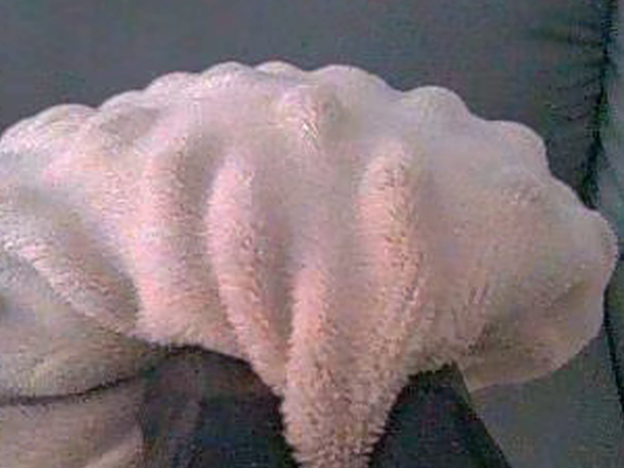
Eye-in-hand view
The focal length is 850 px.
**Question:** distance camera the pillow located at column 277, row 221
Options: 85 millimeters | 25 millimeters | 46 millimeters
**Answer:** 85 millimeters

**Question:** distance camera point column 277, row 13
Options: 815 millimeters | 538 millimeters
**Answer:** 538 millimeters

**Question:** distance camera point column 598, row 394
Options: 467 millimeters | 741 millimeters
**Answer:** 467 millimeters

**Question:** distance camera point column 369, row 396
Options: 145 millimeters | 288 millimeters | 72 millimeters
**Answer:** 72 millimeters

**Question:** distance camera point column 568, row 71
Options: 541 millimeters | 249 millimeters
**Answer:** 541 millimeters

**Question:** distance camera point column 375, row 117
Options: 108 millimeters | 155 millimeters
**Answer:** 108 millimeters

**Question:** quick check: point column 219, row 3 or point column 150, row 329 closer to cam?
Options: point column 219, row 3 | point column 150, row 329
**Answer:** point column 150, row 329

